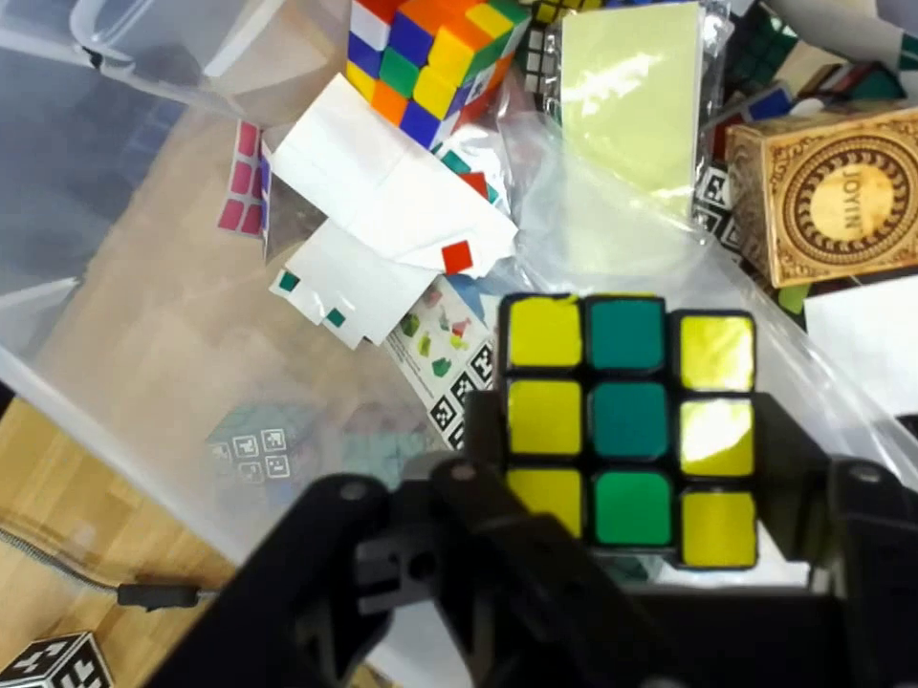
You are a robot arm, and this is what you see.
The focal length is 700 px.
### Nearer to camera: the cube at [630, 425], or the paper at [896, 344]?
the cube

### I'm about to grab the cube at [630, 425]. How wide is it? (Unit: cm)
5.1 cm

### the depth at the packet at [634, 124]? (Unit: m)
0.306 m

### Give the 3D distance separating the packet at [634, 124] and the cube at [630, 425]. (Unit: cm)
20.2 cm

